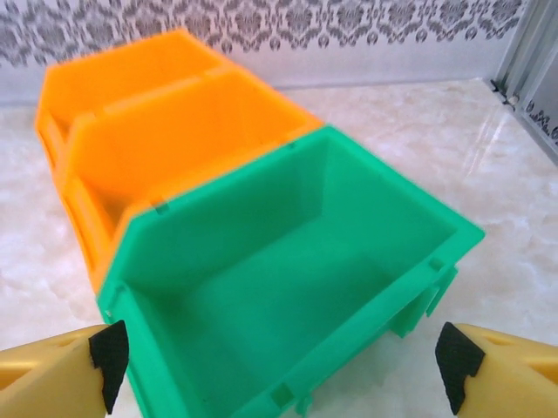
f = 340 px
- How far does the surface at 520,115 sit from the green bin near 288,261? Roughly is fine.
- ~33 centimetres.
- Which is the closer of the two, the surface at 371,340 or the surface at 17,230?
- The surface at 371,340.
- What's the straight distance from the surface at 371,340 over to the surface at 434,357? Roughly is fine.
- ~4 centimetres.
- Which has more distance from the camera: the surface at 59,123 or the green bin near 288,261?
- The surface at 59,123.
- Tell me the distance between the surface at 17,230 and the surface at 63,166. Roughly is fine.
- ~8 centimetres.
- The surface at 520,115 is how far from the camera? Roughly is fine.
- ~38 centimetres.
- Given the surface at 419,102 and the surface at 63,166, return the one farther from the camera.
- The surface at 419,102.
